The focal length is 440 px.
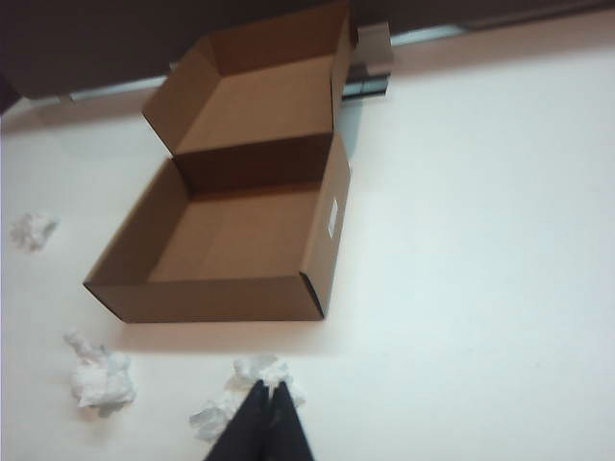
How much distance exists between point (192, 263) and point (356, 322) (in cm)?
19.1

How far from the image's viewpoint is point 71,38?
0.777 metres

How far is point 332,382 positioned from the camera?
1.043ft

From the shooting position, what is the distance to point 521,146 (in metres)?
0.432

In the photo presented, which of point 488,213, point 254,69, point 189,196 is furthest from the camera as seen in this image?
point 254,69

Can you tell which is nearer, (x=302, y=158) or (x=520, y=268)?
(x=520, y=268)

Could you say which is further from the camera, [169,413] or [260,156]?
[260,156]

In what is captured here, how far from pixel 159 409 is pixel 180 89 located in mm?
365

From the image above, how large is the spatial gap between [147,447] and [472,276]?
0.913ft

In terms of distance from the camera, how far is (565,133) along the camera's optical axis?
16.81 inches

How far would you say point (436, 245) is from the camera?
37.7 centimetres

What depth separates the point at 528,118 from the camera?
0.458m

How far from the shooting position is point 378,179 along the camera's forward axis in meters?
0.461

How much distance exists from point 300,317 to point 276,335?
1.00 inches

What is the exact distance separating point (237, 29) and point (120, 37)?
0.951ft

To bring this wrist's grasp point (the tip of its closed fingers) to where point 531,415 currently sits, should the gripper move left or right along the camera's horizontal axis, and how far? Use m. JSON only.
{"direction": "right", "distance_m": 0.142}

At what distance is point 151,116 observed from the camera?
48.1cm

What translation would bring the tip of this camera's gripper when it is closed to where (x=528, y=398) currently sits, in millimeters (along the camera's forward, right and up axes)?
(177, 143, -68)

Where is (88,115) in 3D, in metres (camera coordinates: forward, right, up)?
(0.825, -0.421, 0.213)

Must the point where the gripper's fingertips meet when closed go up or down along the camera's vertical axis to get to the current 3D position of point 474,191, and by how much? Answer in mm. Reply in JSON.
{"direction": "up", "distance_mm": 72}

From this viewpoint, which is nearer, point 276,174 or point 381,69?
point 276,174

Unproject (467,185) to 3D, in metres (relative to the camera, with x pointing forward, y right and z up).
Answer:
(0.416, 0.147, 0.041)

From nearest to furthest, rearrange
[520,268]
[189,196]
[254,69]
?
[520,268], [189,196], [254,69]

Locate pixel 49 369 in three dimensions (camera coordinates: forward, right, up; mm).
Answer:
(407, -245, -130)

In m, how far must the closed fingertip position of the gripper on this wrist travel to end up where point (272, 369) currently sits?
0.254

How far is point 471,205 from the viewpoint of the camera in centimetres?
39.8

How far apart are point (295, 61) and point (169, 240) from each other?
288 millimetres
